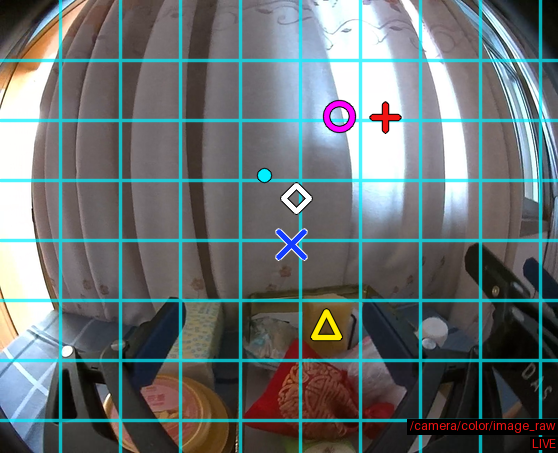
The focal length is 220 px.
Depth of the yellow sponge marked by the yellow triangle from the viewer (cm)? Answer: about 19.8 cm
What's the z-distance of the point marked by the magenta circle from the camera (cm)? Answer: about 24.2 cm
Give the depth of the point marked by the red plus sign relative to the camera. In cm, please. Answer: about 24.8 cm
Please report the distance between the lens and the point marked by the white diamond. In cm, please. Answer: about 27.1 cm
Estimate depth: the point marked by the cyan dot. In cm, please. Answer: about 25.9 cm
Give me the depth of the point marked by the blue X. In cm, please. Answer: about 29.3 cm
